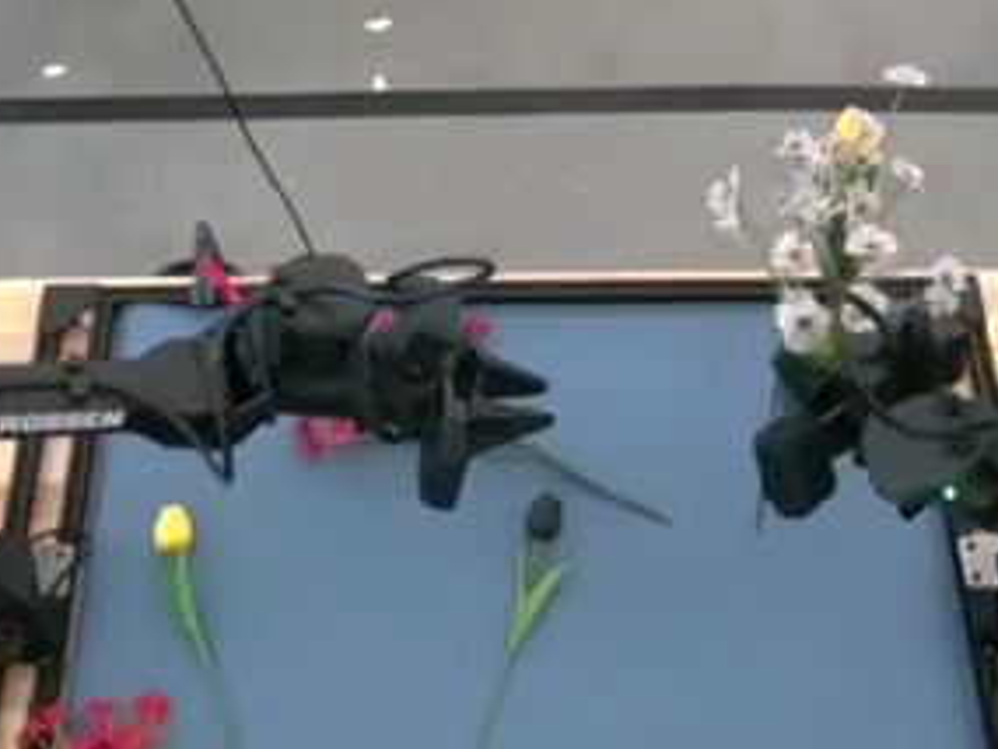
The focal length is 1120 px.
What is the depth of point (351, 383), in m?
0.79
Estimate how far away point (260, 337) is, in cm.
72.9
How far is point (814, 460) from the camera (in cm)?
72.5
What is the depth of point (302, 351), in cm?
73.0
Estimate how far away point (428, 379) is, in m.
0.80
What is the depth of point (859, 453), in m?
0.75
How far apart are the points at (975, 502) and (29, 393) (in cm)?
57.8
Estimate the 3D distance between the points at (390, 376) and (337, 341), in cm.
6.4
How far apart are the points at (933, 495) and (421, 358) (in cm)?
34.3
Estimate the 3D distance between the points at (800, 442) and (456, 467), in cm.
22.6
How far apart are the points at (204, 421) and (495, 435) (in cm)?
20.8
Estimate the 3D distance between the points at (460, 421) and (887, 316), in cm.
29.3
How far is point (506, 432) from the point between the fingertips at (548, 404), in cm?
4.6
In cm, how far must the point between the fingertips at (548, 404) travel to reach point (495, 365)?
4.9
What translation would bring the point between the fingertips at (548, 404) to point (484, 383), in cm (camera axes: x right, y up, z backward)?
-4.8, 1.7, -0.9
